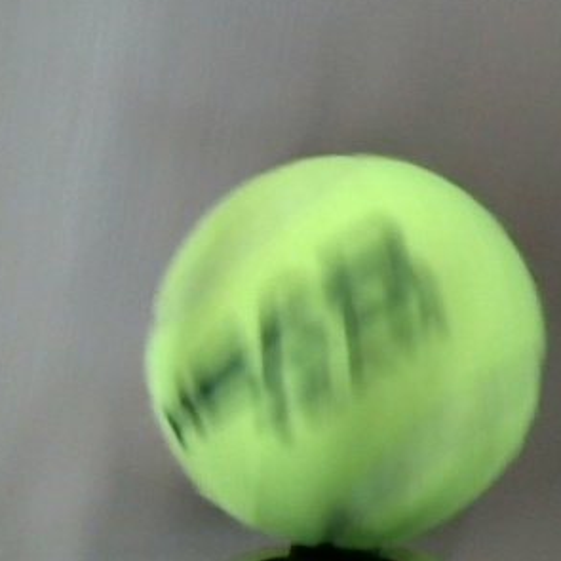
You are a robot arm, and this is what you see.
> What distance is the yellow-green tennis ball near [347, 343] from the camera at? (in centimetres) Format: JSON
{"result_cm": 11.6}
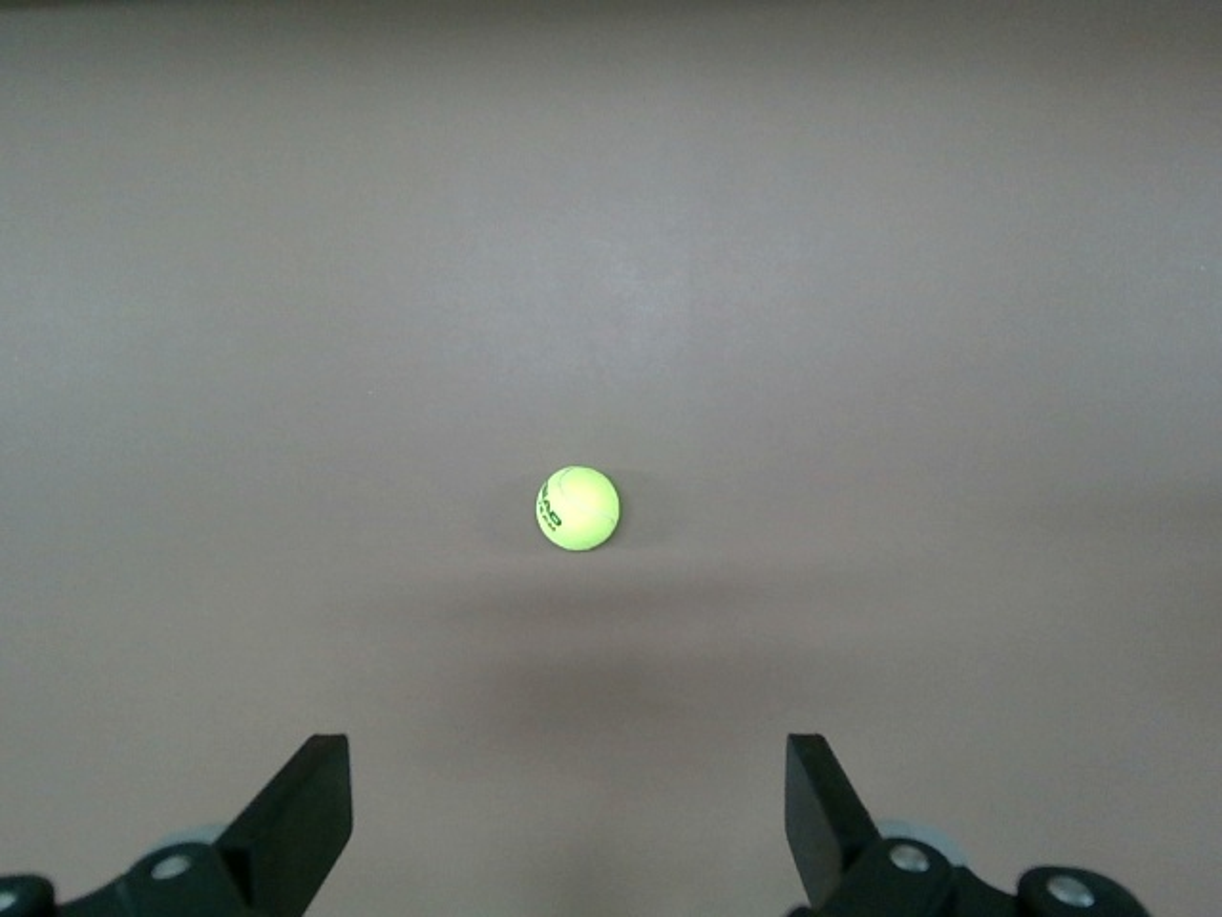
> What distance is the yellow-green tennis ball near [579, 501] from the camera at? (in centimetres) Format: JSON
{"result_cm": 56.7}
